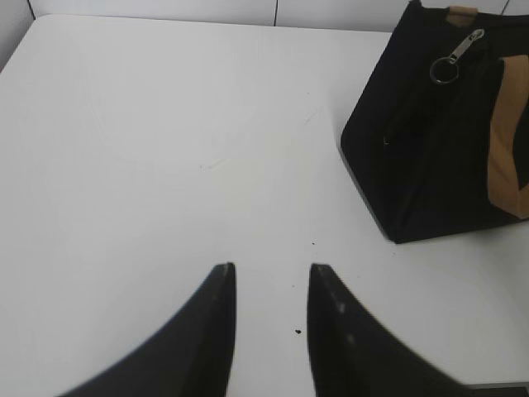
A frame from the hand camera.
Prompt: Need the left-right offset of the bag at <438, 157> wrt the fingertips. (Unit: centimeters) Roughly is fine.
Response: Right by 13 cm.

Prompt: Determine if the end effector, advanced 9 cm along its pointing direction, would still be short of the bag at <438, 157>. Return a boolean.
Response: True

